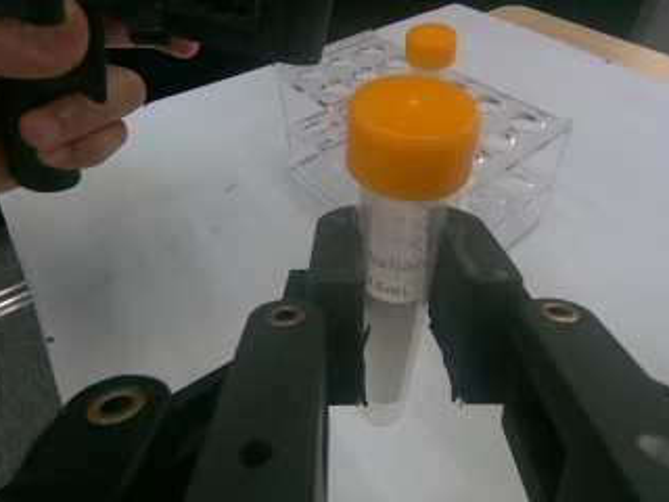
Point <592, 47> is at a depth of 47.2 cm.
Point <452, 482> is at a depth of 17.9 cm.
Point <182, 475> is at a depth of 6.2 cm.
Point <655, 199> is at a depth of 27.9 cm.
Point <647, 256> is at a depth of 24.9 cm.
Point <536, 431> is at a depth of 6.9 cm.
